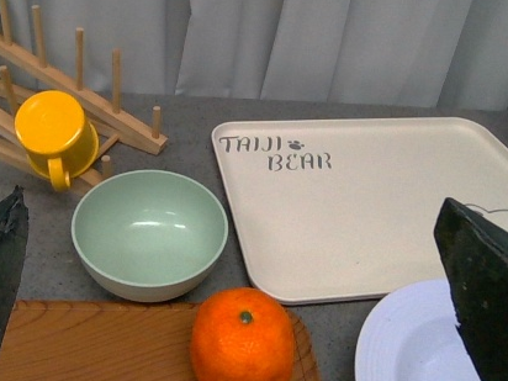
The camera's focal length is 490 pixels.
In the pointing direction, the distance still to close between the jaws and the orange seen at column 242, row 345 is 12.2 cm.
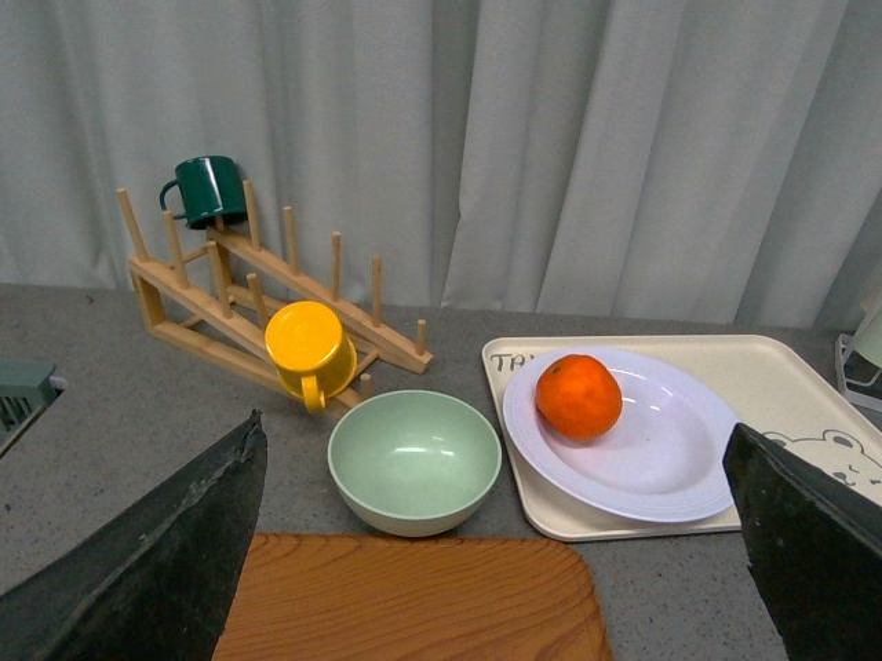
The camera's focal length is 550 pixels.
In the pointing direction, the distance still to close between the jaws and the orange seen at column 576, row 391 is 31.5 cm.
